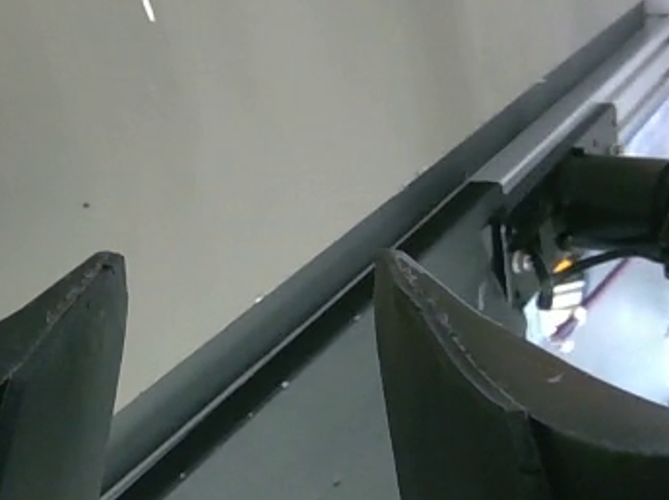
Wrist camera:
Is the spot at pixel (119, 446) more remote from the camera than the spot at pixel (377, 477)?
no

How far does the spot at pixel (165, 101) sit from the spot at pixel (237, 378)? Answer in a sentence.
The segment joining the spot at pixel (237, 378) and the spot at pixel (165, 101) has a length of 0.120m.

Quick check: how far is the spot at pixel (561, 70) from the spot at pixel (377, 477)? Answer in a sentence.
From the spot at pixel (561, 70) to the spot at pixel (377, 477) it is 0.312m.

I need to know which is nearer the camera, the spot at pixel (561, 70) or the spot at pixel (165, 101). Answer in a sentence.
Of the two, the spot at pixel (561, 70) and the spot at pixel (165, 101), the one nearest the camera is the spot at pixel (165, 101).

